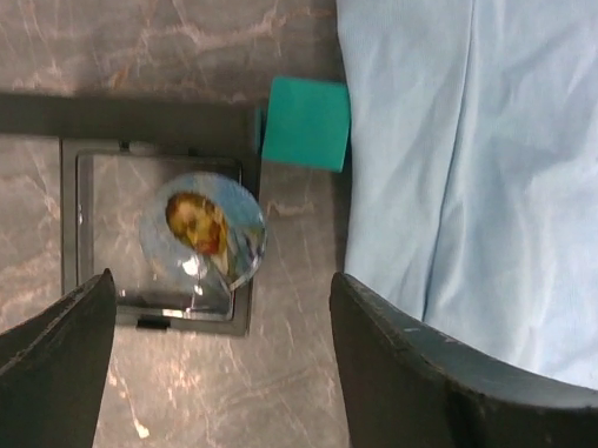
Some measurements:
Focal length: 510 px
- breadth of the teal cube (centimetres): 2.4
